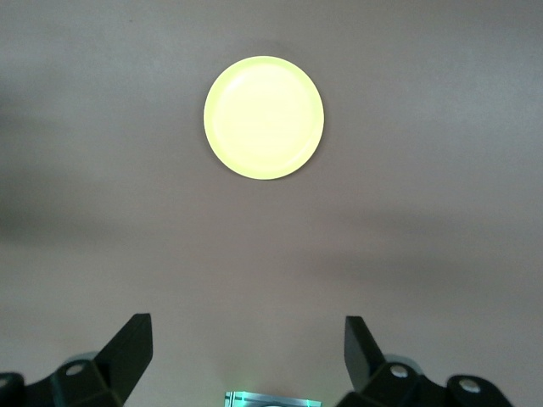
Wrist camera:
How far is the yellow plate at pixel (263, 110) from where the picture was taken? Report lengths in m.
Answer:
0.514 m.
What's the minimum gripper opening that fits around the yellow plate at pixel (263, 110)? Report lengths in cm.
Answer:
18.5 cm.
